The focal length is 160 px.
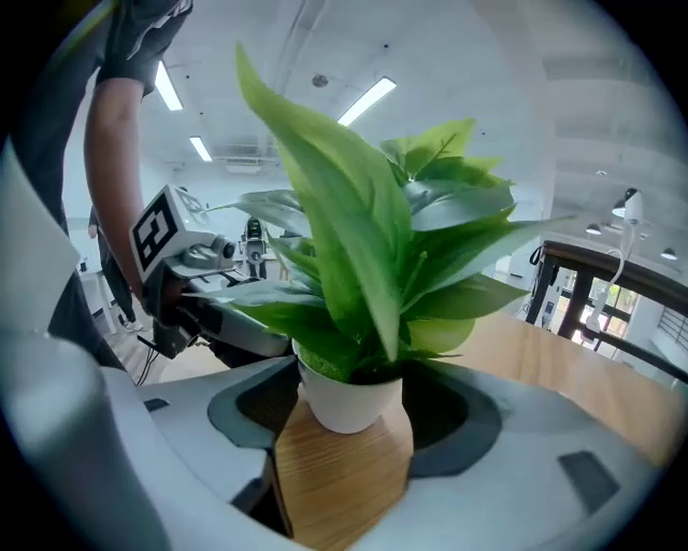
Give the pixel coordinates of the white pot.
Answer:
[347, 405]

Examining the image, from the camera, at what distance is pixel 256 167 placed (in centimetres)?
368.2

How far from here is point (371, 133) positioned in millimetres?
3229

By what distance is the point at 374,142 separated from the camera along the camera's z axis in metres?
3.566

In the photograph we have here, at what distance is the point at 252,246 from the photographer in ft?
9.335
